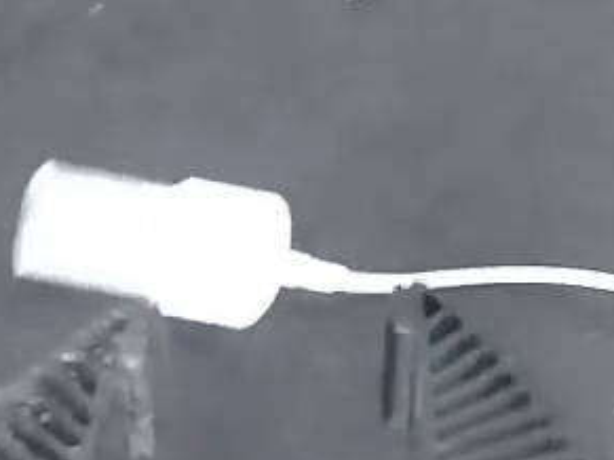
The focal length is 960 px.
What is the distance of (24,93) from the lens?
0.161 metres

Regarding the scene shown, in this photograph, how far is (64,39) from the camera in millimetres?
162

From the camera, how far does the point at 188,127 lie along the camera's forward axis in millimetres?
174

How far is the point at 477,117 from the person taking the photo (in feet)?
0.656

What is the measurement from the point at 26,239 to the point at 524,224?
10.6cm

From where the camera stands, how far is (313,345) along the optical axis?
0.635 ft

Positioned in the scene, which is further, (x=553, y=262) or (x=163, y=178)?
(x=553, y=262)

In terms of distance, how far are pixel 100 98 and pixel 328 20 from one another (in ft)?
0.154

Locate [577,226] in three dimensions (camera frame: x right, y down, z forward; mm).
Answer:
(60, -1, 216)

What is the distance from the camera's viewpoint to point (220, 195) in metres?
0.178

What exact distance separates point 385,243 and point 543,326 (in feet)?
0.152

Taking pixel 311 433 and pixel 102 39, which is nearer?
pixel 102 39

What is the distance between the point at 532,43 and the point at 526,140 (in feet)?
0.067

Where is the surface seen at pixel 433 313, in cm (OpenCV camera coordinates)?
(1.6, 1.0, 11.9)

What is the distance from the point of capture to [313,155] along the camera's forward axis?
0.612ft

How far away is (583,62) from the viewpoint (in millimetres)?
208

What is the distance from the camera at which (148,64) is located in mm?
169

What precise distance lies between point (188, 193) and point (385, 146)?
0.042 meters

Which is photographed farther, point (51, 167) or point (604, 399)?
point (604, 399)

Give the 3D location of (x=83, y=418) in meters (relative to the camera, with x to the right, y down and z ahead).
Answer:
(-0.025, 0.021, 0.105)

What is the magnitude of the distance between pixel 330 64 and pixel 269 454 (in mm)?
79
